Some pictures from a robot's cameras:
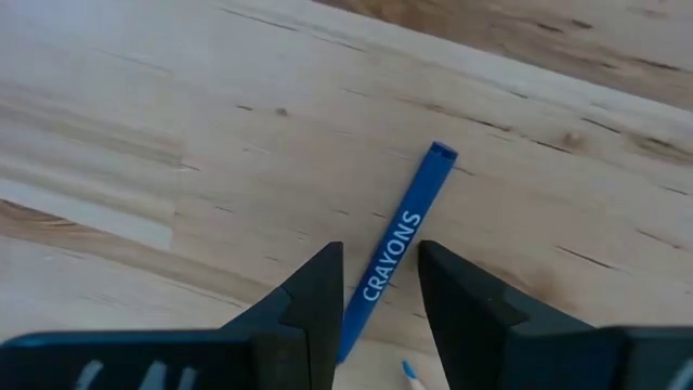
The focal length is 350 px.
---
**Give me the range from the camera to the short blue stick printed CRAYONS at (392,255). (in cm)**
10.5 cm.

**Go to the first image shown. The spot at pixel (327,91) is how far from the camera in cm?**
9.5 cm.

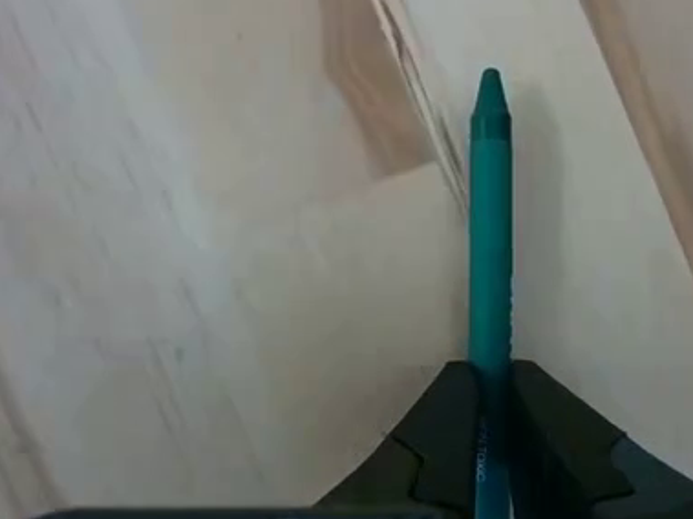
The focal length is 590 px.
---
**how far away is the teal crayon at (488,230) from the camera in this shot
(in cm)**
10.2 cm.

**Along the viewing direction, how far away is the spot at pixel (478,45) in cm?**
11.7 cm.

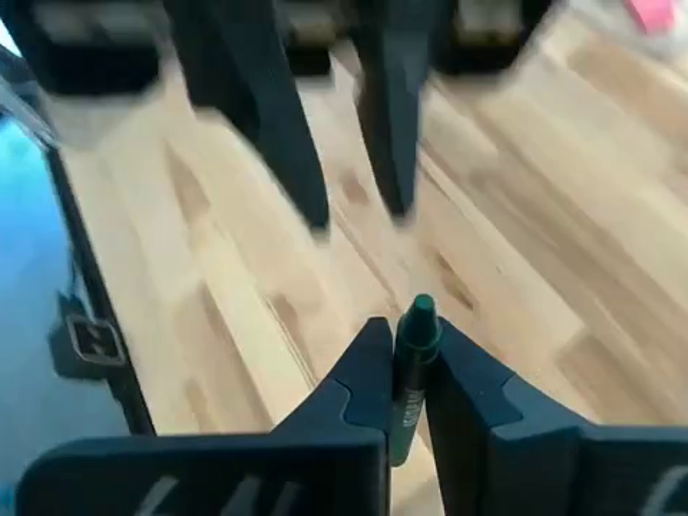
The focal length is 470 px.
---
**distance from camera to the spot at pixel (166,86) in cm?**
54.7 cm.

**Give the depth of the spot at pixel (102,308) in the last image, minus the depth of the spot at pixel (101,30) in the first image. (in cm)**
36.3 cm.

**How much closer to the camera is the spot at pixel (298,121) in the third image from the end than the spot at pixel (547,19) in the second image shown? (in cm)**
2.1 cm.

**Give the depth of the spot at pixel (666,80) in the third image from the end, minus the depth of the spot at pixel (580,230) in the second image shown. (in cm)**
-2.8 cm.

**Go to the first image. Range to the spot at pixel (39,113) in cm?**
10.6 cm.

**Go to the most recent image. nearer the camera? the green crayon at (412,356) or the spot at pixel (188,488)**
The spot at pixel (188,488).

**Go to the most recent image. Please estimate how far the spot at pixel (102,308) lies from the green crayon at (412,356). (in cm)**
44.9 cm.

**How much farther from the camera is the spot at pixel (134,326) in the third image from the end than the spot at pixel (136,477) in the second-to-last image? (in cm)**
2.6 cm.

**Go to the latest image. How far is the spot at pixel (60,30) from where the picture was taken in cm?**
14.9 cm.

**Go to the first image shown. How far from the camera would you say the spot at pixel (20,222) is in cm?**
11.9 cm.

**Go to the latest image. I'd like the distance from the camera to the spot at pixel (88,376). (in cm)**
38.7 cm.

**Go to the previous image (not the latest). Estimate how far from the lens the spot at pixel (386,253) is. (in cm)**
11.0 cm.

